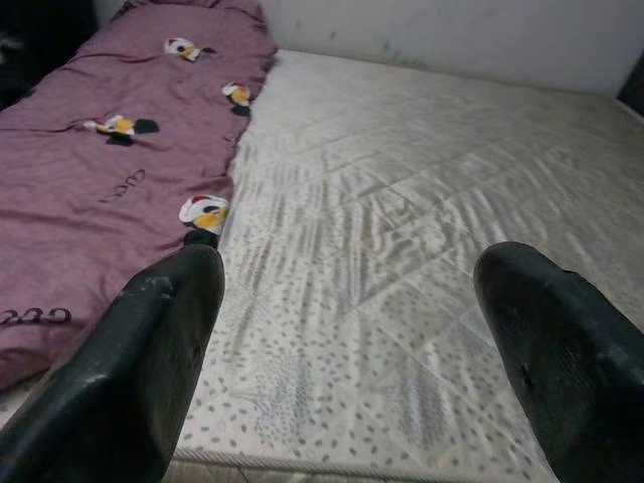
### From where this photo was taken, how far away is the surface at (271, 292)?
57.0 centimeters or so.

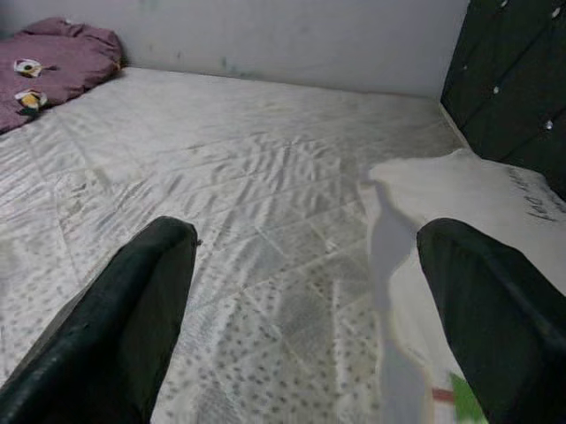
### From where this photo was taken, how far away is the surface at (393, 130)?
109.7 centimeters or so.

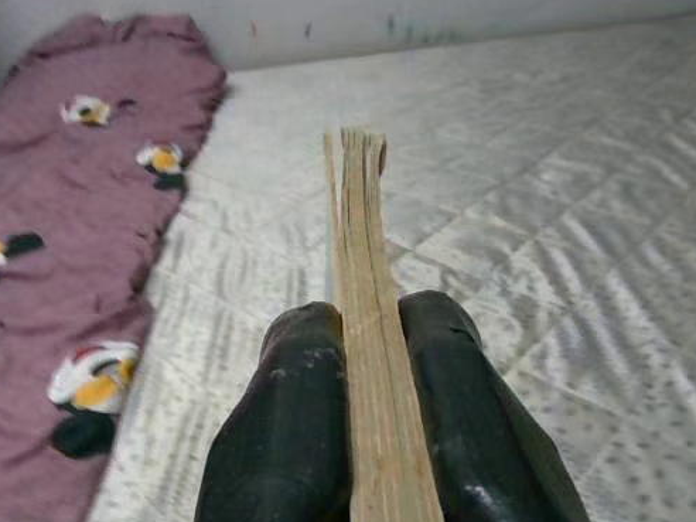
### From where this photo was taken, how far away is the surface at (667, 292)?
57.3 centimeters or so.

